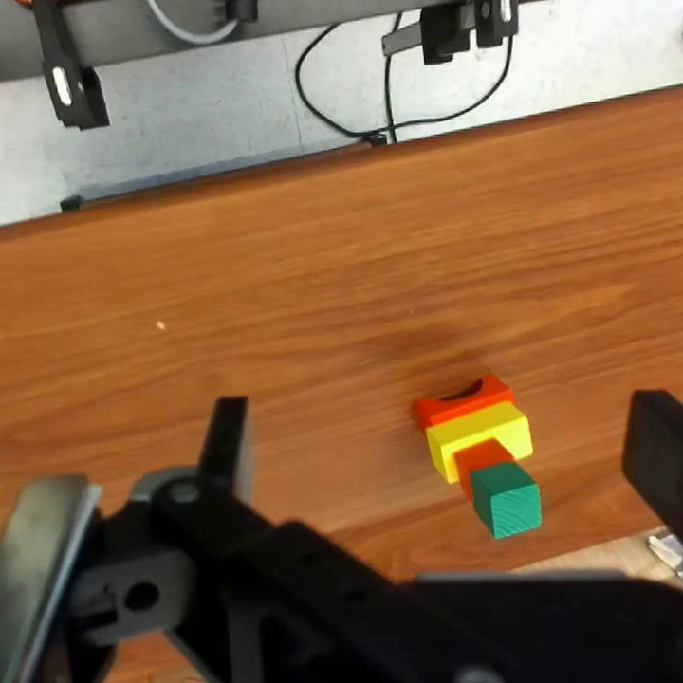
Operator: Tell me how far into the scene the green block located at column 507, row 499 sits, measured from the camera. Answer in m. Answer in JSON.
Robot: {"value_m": 0.413}
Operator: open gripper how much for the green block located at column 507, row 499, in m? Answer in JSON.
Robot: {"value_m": 0.041}
